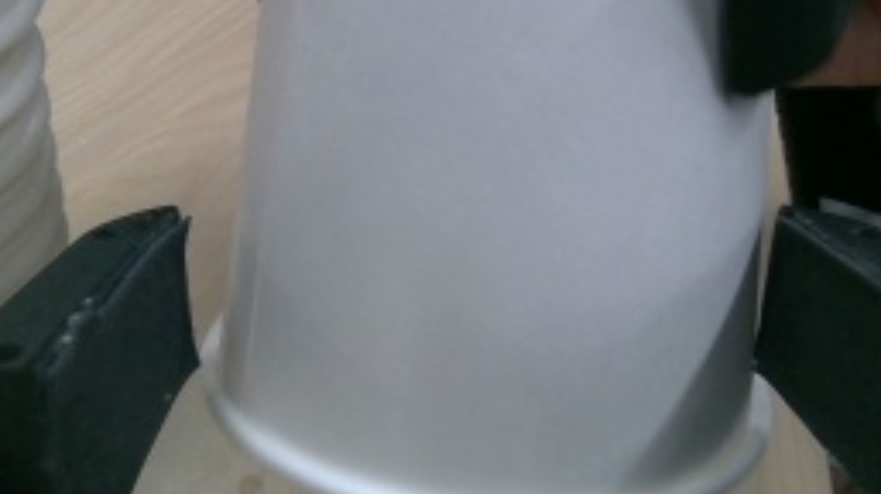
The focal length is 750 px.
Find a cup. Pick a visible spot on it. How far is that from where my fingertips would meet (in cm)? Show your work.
Where the fingertips would meet: at (464, 248), depth ≈ 11.4 cm
Cup: at (498, 166), depth ≈ 7.9 cm
Forward = object depth - fingertip depth = 7.9 - 11.4 = -3.5 cm
Right of the fingertips ≈ 0.1 cm
Down from the fingertips ≈ -1.1 cm
Straight-line distance = sqrt(forward^2 + right^2 + down^2) = sqrt((-3.5)^2 + 0.1^2 + (-1.1)^2) = 3.7 cm
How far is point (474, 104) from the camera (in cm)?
7.8
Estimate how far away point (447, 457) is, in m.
0.086
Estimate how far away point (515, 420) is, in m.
0.084
